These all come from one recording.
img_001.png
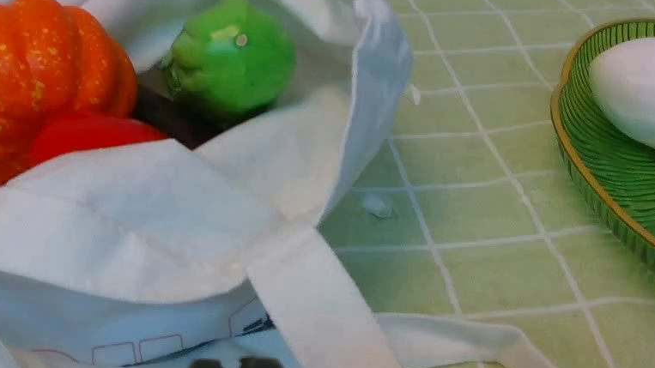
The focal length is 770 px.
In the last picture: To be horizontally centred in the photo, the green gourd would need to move right.
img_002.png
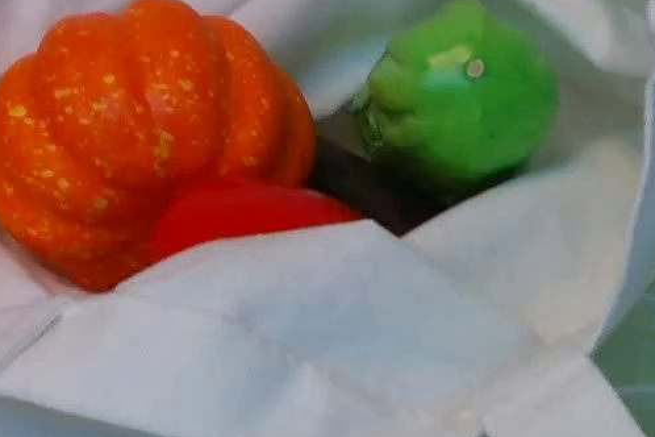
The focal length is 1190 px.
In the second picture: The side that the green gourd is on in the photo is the right.
